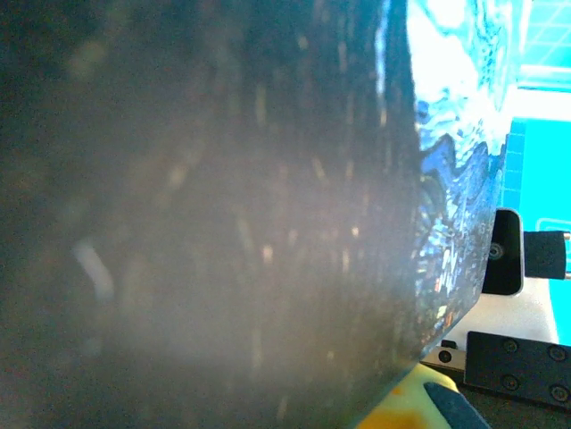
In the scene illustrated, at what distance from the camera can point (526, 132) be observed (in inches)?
26.48

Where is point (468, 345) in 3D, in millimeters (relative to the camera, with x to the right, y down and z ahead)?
(85, 61, 160)

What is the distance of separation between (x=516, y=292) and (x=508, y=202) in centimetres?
58.7

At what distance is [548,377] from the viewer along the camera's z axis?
142 millimetres

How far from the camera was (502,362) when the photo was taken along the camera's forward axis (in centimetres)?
15.2

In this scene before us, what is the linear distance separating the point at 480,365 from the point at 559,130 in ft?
2.326

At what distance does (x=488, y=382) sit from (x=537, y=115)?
0.696 m

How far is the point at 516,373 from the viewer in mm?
149

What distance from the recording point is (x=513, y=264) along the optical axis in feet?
0.547

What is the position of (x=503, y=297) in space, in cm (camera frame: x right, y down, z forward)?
(10.5, 4.0, 16.5)

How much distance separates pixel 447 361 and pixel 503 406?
0.092ft

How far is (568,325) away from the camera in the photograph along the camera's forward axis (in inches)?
23.60

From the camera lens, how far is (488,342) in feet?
0.512

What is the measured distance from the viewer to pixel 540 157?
0.660 metres

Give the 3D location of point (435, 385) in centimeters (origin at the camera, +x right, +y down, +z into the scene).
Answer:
(2.7, 3.0, 6.1)

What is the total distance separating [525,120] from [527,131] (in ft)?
0.081

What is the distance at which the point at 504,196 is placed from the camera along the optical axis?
65.9 cm
